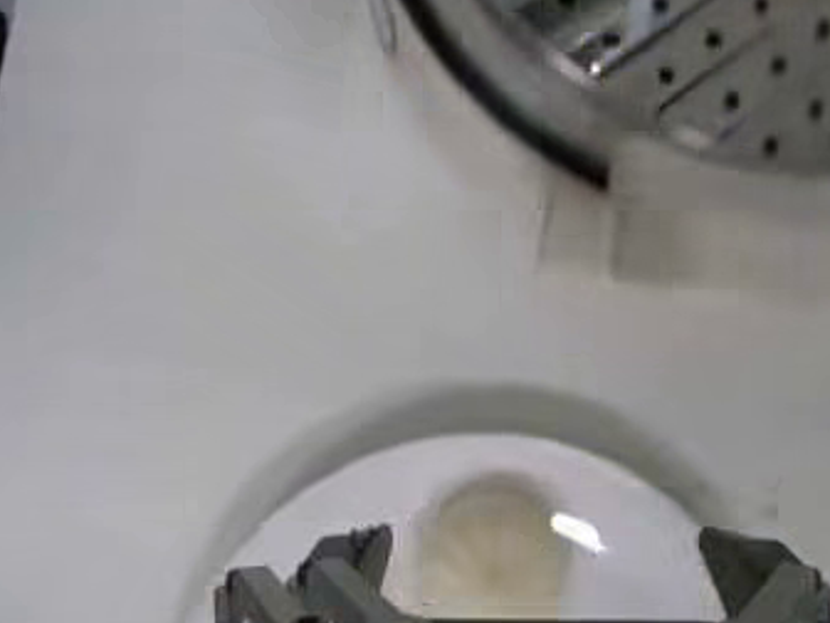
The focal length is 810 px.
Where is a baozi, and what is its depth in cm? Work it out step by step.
Position in the image: (490, 545)
Edges: (418, 545), (569, 545)
Apparent size = 569 - 418 = 151 px
True size ~ 8.1 cm
Distance = focal length * true size / apparent size = 810 * 8.1 / 151 = 43.5 cm
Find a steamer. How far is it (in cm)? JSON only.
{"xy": [700, 67], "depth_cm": 30.9}
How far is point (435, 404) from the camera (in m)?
0.436
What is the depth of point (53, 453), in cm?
40.7
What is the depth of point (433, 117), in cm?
44.1
